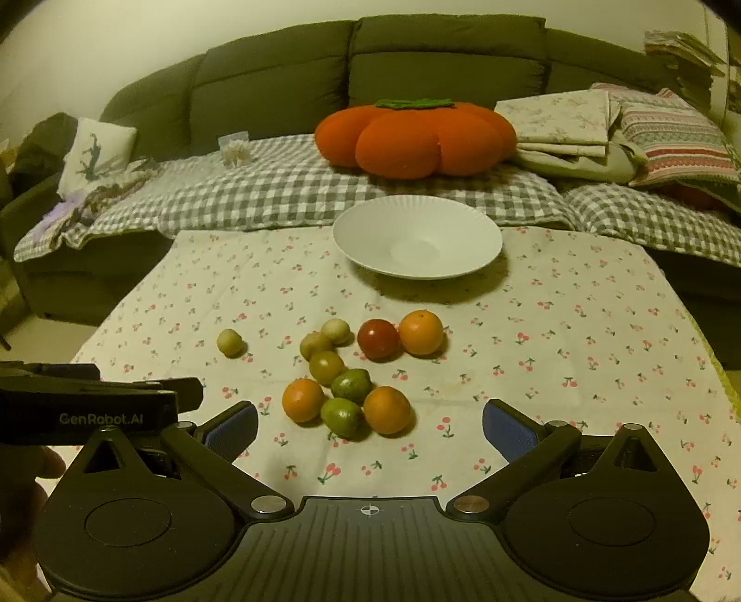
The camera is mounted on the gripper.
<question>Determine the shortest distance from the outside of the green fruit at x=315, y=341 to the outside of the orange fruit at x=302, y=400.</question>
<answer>3.9 cm.</answer>
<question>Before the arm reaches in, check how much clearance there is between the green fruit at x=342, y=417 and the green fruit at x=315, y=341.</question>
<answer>5.9 cm.</answer>
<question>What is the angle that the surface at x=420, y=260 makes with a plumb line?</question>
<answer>87 deg.</answer>
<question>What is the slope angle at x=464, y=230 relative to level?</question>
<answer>29 deg.</answer>
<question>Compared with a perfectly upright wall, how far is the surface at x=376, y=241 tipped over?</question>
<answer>61 deg.</answer>
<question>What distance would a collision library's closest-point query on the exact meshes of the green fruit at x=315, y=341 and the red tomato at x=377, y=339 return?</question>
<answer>2.3 cm.</answer>
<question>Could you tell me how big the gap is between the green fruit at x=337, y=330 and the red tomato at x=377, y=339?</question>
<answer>1.6 cm.</answer>
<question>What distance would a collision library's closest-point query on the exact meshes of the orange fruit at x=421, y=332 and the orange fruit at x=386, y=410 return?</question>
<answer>5.7 cm.</answer>
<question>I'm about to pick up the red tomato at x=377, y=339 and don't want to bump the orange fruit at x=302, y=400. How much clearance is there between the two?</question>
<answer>5.7 cm.</answer>
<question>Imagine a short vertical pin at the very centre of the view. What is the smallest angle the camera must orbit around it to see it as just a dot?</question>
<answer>53 deg.</answer>
